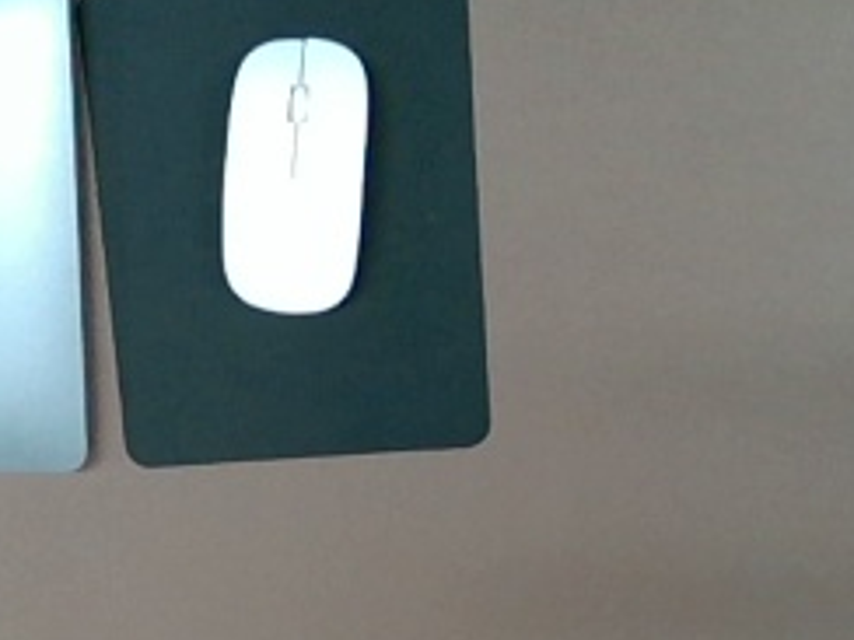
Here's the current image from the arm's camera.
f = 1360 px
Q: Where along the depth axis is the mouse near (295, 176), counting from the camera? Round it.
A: 57 centimetres
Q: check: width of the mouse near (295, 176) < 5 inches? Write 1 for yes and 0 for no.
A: 1
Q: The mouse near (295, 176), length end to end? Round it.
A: 11 centimetres
